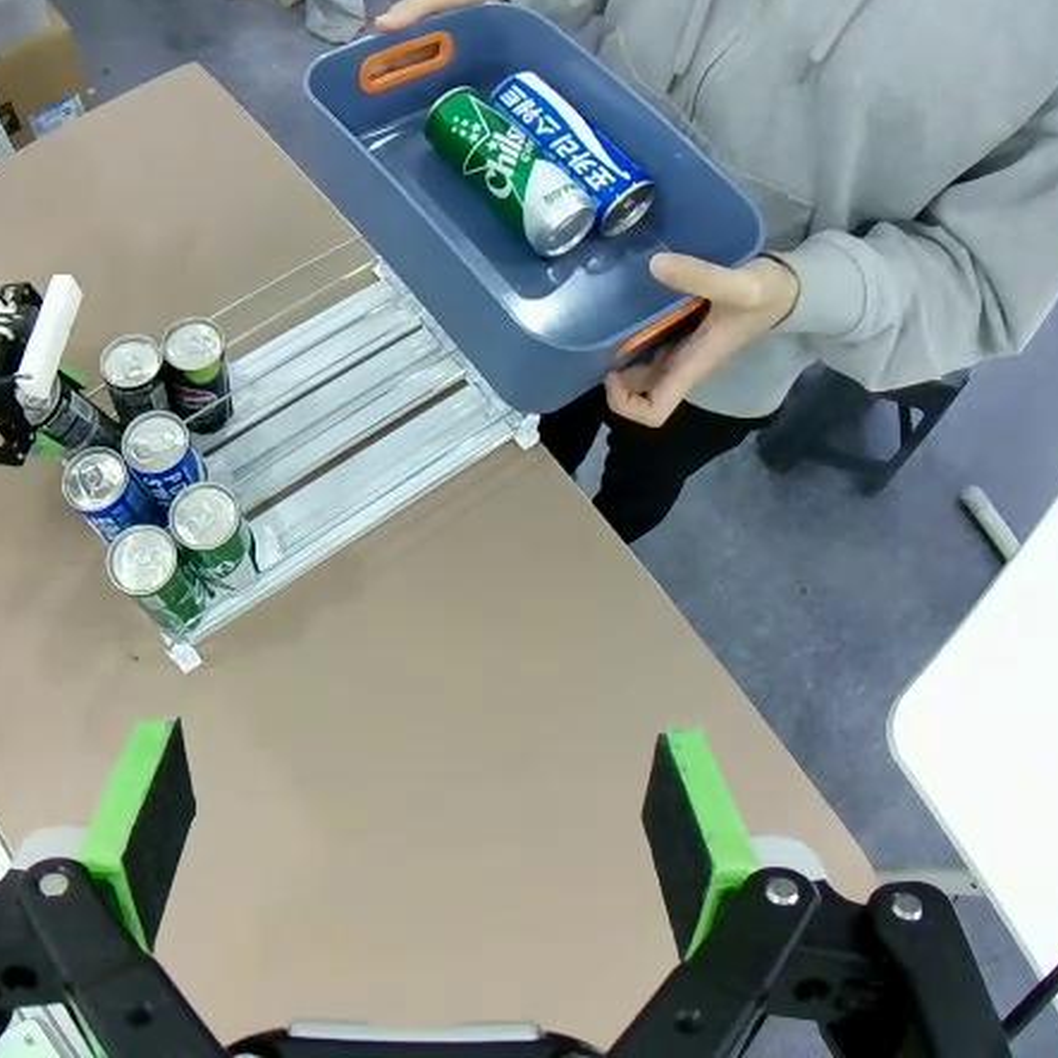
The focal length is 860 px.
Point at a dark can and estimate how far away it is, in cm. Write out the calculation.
Location: (197, 376)
Edges: (165, 378), (227, 372)
Span in pixels = √((227 - 165)² + (378 - 372)²) = 62 px
Physical span ≈ 5.2 cm
Distance = focal length · physical span / span in pixels = 860 · 5.2 / 62 = 72.1 cm
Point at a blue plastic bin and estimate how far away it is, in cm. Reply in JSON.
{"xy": [579, 304], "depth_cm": 59.4}
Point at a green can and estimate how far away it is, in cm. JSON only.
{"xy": [505, 163], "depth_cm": 56.9}
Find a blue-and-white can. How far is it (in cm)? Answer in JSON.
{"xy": [588, 156], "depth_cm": 55.3}
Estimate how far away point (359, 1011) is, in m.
0.605
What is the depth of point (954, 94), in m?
0.425
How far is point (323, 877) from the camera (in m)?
0.645
